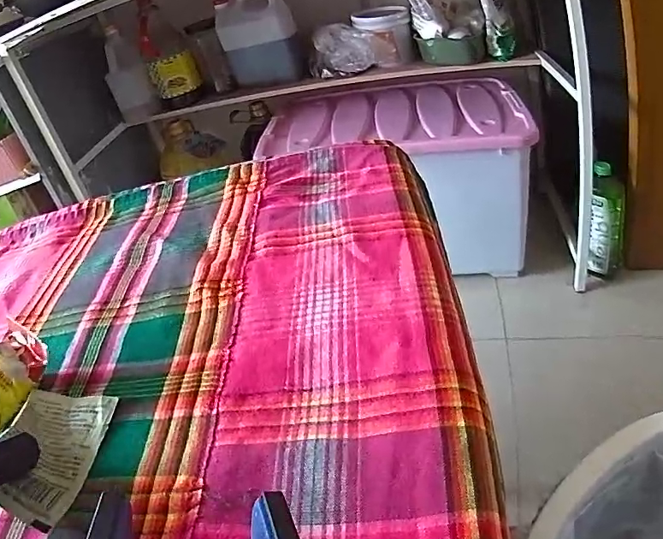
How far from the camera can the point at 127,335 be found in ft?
0.92

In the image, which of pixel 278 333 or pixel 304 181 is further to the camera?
pixel 304 181

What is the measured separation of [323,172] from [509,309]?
0.70m

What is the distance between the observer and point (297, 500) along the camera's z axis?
0.586 ft

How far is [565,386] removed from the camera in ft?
2.71

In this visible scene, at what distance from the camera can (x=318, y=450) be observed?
7.67 inches

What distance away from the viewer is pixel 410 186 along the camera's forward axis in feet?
1.20

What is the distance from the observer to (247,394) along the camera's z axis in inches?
8.90

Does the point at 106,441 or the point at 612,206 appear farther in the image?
the point at 612,206

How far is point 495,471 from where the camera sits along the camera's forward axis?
184 millimetres

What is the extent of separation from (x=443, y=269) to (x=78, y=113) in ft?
3.39

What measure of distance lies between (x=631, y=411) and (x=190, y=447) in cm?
80.5

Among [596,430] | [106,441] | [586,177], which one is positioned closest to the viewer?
[106,441]

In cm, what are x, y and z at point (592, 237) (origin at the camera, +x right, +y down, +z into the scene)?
(52.3, -8.7, 95.7)

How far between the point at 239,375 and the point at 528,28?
113.1 centimetres

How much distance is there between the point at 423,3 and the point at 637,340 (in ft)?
2.41

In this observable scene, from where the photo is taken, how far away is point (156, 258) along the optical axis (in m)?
0.35

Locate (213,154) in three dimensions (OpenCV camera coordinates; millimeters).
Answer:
(-282, -294, 1285)

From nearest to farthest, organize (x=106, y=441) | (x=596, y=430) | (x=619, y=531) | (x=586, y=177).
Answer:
(x=106, y=441) → (x=619, y=531) → (x=596, y=430) → (x=586, y=177)

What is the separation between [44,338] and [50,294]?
5.7 centimetres

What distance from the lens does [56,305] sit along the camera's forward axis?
0.33 m

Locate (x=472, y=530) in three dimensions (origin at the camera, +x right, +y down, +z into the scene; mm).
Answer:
(52, 83, 158)

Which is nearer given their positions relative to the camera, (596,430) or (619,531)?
(619,531)
